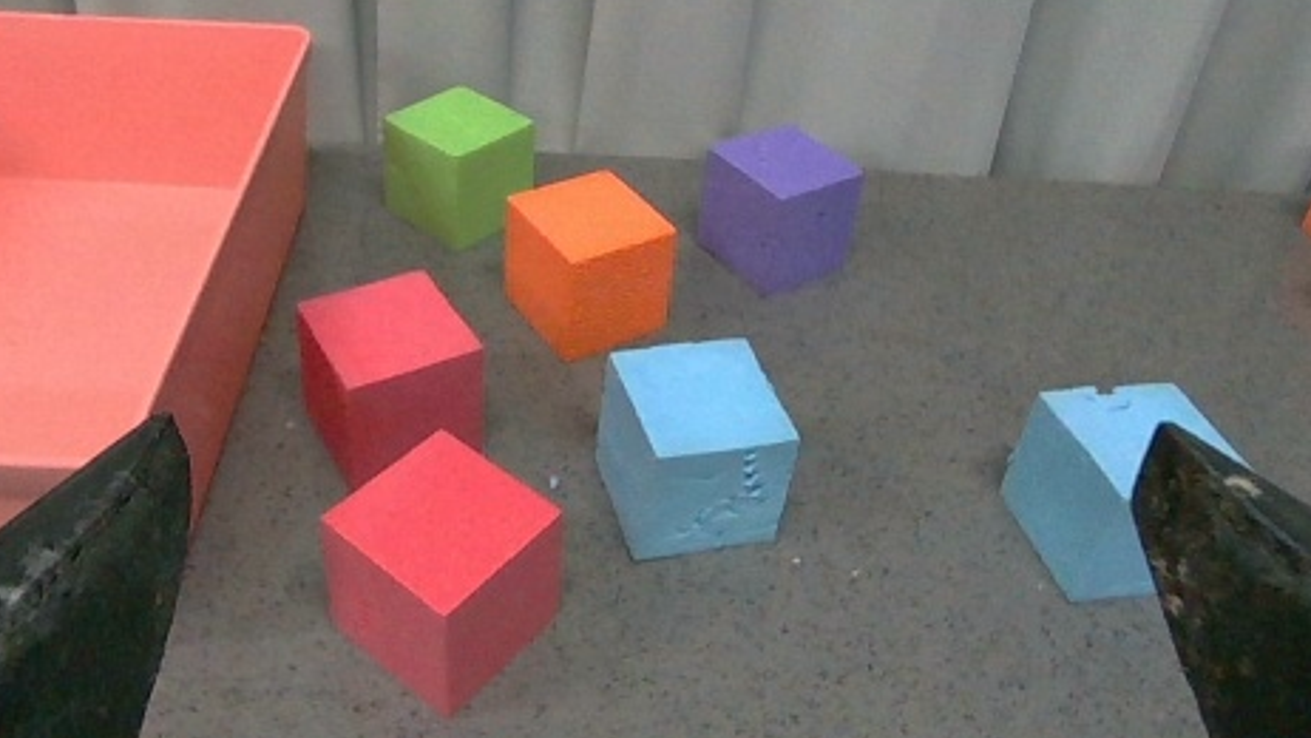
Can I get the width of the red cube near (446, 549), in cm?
Around 8.3 cm, I'd say.
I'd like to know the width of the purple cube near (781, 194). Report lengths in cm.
The purple cube near (781, 194): about 8.4 cm.
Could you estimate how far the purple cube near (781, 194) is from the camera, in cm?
The camera is 57.9 cm from the purple cube near (781, 194).
